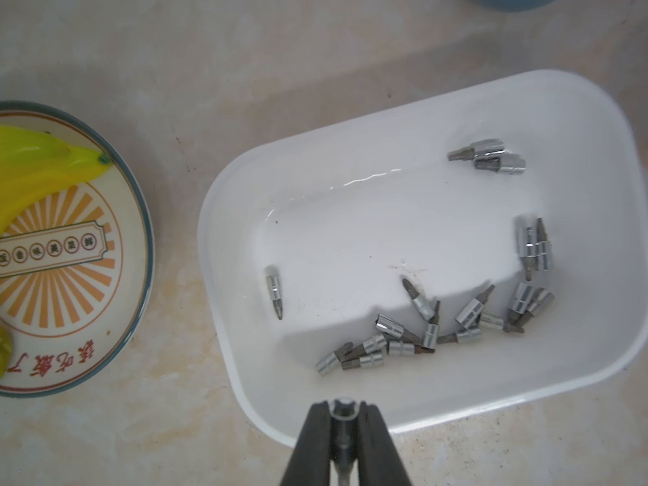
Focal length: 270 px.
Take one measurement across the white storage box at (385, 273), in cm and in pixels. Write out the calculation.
Real size ~ 25.4 cm
Endpoints: (213, 318), (647, 205)
Apparent size = sqrt((647 - 213)**2 + (318 - 205)**2) = 448 px
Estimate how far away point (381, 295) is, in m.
0.21
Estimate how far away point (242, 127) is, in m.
0.21
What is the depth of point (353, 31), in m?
0.21
